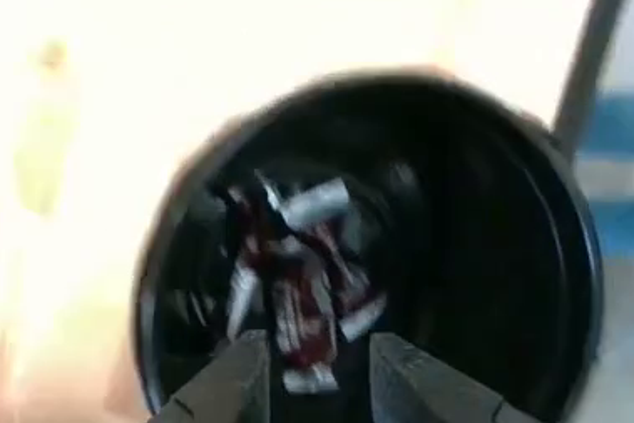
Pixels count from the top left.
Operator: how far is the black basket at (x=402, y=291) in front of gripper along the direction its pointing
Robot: 135mm.
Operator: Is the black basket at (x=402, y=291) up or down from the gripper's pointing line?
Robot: Down.
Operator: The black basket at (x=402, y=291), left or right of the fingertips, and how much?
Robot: Right: 50mm.
